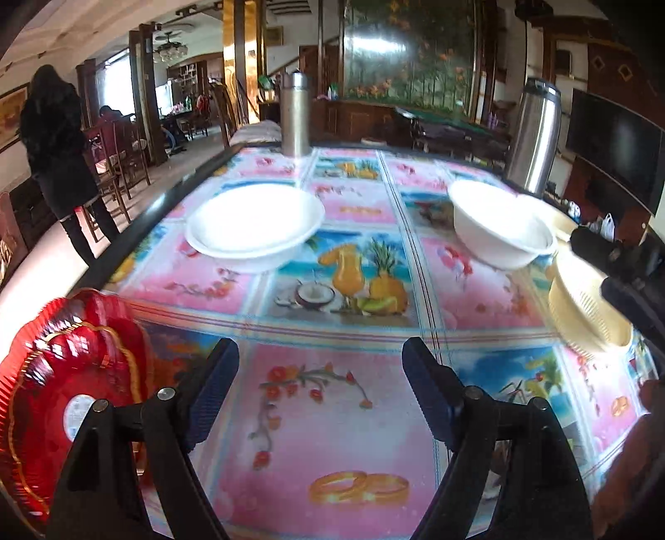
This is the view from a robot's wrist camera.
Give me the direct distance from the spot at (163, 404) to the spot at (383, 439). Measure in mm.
Around 121 mm, point to point.

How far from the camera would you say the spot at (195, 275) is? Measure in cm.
Maybe 22.8 cm.

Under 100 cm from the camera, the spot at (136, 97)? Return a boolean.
False

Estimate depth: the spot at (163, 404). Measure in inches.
Depth: 2.4 in.

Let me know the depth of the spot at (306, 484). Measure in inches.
Close to 4.1 in.

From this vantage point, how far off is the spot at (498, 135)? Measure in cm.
Around 244.8 cm.

